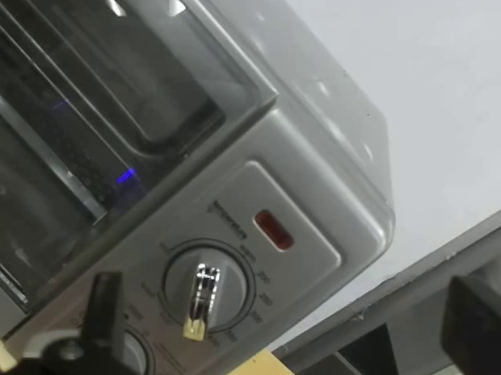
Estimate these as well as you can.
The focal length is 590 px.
Can I get the width of the top knob? Tell me briefly.
Answer:
The estimated width of the top knob is 1.5 inches.
camera to the red indicator distance pls
Tell me briefly.
Answer:
In this image, the depth of the red indicator is roughly 9.9 inches.
